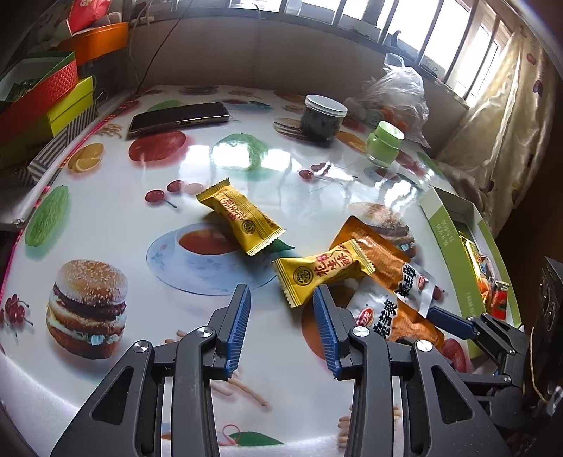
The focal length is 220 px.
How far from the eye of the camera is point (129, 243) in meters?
0.153

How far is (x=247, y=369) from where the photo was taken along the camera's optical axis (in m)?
0.123

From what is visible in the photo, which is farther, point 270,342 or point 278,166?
point 278,166

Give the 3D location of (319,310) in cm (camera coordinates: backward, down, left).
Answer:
(-10.1, 3.7, -2.0)

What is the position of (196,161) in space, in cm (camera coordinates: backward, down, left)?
(-22.8, -8.7, 9.6)

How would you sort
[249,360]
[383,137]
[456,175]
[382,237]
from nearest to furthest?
[249,360] < [382,237] < [383,137] < [456,175]

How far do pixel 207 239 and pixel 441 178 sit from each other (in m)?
0.492

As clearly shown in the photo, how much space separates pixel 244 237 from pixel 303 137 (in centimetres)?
22.3

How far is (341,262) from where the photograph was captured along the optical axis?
0.536 ft

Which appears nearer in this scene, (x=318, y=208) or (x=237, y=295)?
(x=237, y=295)

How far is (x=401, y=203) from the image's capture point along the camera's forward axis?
0.886ft

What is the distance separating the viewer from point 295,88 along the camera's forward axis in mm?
470

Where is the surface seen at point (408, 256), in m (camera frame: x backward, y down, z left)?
(-0.212, 0.022, -0.145)

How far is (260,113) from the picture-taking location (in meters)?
0.342

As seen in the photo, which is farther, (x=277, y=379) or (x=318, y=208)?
(x=318, y=208)

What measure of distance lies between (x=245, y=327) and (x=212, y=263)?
0.252ft

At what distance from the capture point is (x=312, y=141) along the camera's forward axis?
311 mm

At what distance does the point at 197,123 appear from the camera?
27.7 cm

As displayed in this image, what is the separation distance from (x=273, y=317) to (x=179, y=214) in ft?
0.400

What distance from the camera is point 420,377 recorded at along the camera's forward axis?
0.048 metres

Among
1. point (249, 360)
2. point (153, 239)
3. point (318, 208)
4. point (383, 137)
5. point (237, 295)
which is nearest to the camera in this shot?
point (237, 295)

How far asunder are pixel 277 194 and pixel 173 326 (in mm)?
158

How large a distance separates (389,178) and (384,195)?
5.8 cm
